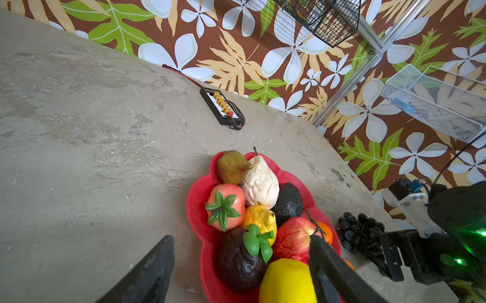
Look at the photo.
Prompt: Is the fruit bowl at (196, 192) right of the gripper or left of it?
[a] right
[b] left
Response: [b] left

Prompt: Robot, how far forward along the tool axis is the fruit bowl at (196, 192) from your fingertips?
[a] 20.9cm
[b] 11.2cm
Response: [b] 11.2cm

